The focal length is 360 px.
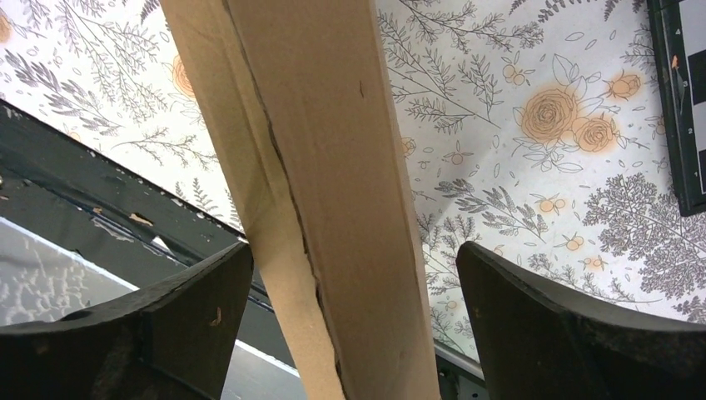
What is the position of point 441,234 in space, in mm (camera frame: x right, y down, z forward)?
(78, 28, 330)

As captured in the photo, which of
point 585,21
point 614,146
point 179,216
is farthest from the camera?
point 179,216

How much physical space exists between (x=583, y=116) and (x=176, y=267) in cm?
39.8

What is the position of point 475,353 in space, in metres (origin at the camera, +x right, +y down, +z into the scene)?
(0.125, 0.157, 0.377)

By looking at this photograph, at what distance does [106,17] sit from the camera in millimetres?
288

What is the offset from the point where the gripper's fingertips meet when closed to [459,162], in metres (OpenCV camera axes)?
(0.088, -0.053, 0.154)

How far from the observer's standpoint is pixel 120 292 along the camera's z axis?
39.0 cm

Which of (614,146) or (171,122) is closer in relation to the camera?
(614,146)

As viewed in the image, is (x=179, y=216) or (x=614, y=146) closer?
(x=614, y=146)

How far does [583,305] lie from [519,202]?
0.25m

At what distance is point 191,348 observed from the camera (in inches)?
3.72

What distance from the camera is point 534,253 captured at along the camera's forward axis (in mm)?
328

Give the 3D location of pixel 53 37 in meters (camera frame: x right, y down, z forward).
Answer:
(-0.253, -0.140, 0.298)

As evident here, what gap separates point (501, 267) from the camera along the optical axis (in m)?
0.11

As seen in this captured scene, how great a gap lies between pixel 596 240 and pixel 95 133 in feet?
1.52

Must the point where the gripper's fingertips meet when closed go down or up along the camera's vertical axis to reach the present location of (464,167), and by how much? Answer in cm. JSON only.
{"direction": "up", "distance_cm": 4.9}

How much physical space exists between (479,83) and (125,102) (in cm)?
30.0

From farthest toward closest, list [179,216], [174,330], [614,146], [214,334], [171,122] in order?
[179,216]
[171,122]
[614,146]
[214,334]
[174,330]

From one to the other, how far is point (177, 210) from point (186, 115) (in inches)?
3.70

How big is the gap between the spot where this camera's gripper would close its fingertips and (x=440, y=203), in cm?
18.6

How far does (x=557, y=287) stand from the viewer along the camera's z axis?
0.303 ft

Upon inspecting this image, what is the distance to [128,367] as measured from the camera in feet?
0.23

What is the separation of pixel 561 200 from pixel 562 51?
0.395ft

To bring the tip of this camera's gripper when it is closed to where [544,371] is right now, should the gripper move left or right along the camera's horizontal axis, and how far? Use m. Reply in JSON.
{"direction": "right", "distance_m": 0.043}

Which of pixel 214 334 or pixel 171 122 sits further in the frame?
pixel 171 122

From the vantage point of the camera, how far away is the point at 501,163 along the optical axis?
0.30m

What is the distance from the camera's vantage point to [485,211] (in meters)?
0.32
